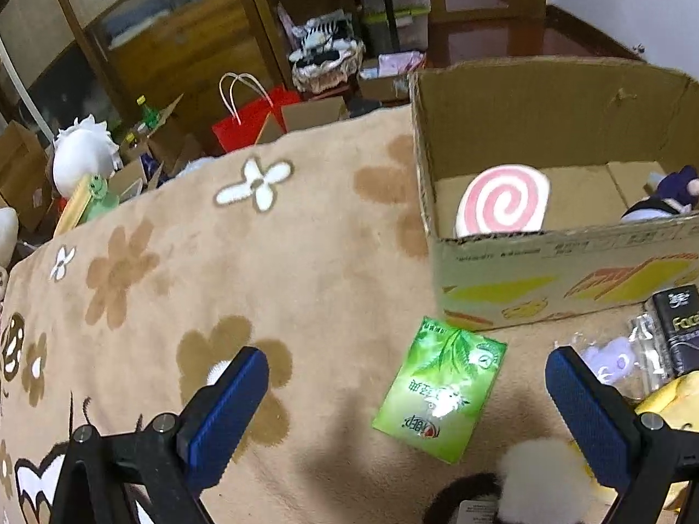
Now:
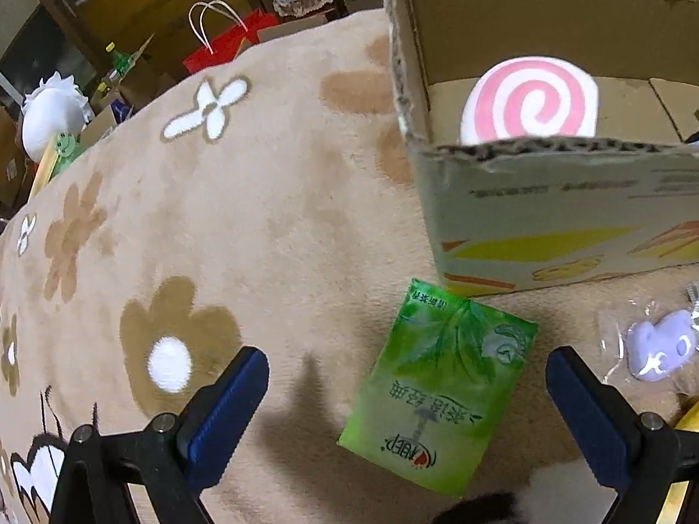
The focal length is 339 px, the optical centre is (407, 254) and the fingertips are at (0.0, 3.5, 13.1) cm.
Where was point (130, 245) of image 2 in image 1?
[187, 287]
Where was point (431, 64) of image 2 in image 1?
[436, 167]
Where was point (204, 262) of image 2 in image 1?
[259, 306]
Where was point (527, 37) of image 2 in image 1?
[507, 143]
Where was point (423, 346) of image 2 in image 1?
[430, 357]
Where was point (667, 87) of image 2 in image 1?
[621, 168]
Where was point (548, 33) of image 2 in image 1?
[522, 139]
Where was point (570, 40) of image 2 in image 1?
[539, 143]
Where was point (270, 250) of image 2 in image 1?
[316, 299]
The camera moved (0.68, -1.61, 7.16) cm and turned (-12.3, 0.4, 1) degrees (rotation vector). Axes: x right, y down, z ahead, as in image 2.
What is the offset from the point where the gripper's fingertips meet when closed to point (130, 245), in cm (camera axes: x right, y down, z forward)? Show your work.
Match in image 1: (187, 287)
Lens distortion: too large to triangulate
Depth by eye ≈ 19.8 cm
Right of the camera ≈ -21.6 cm
Down from the camera ≈ -0.7 cm
Offset = (right, down, depth) − fingertips = (-21.6, -0.7, 19.8) − (0.0, 3.5, 13.1) = (-21.6, -4.2, 6.7) cm
Between the fingers? no
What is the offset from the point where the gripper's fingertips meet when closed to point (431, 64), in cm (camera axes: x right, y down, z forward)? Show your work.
Match in image 1: (436, 167)
Lens distortion: too large to triangulate
Depth by eye ≈ 18.1 cm
Right of the camera ≈ 1.4 cm
Down from the camera ≈ -11.4 cm
Offset = (right, down, depth) − fingertips = (1.4, -11.4, 18.1) − (0.0, 3.5, 13.1) = (1.4, -14.9, 5.0) cm
Between the fingers? no
